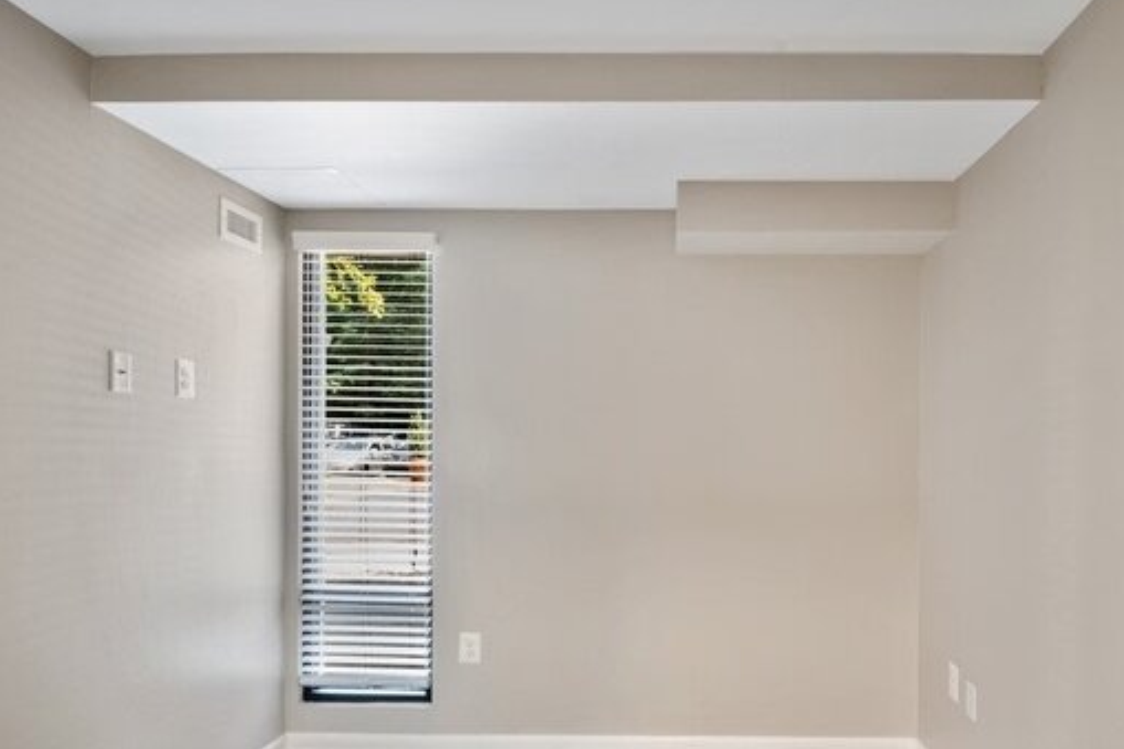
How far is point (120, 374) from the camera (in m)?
2.730
